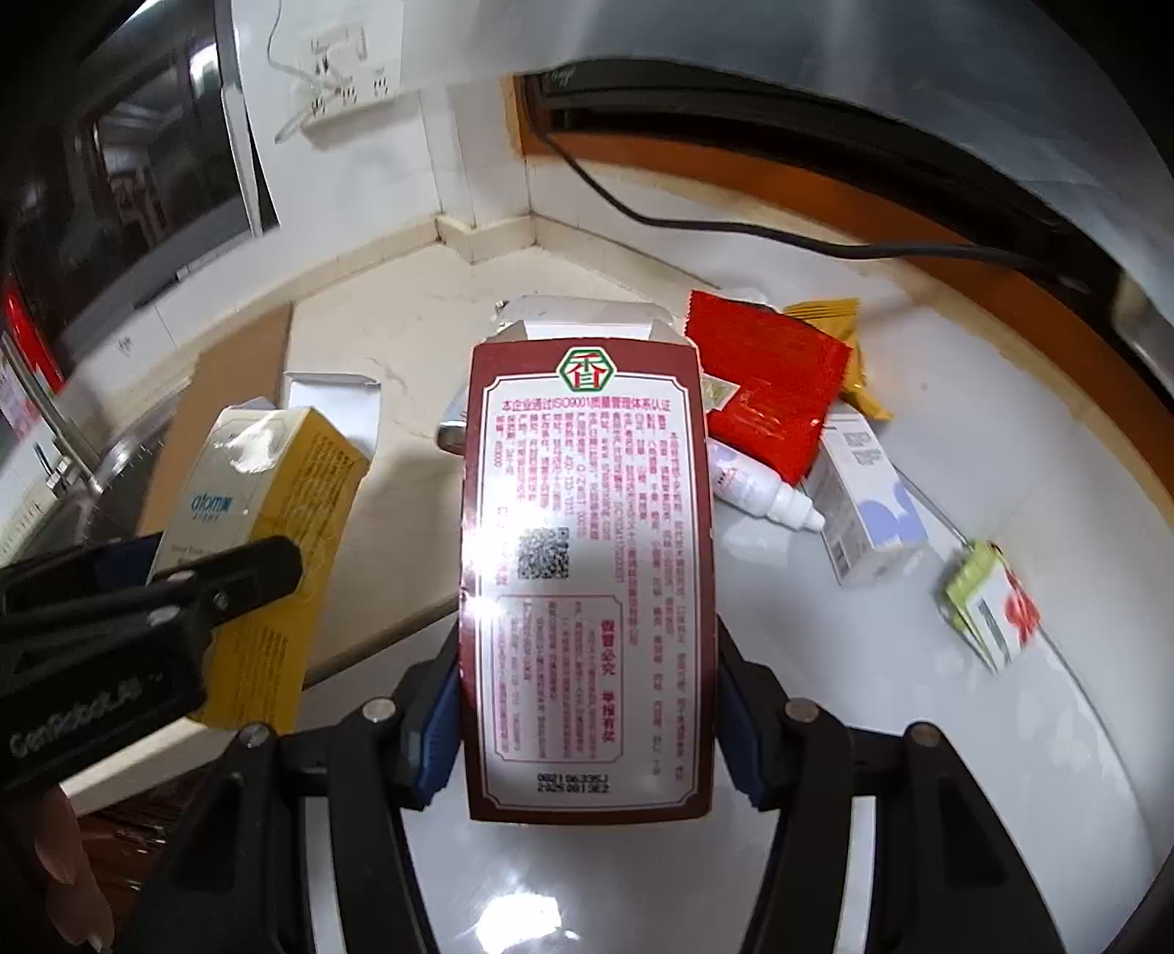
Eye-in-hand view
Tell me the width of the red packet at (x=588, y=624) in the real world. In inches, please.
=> Around 2.1 in.
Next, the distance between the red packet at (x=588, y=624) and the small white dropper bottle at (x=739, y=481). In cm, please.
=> Around 12.4 cm.
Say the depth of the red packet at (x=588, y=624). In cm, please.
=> Around 8.9 cm.
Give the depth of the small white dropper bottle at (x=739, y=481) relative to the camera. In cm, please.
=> Around 18.9 cm.
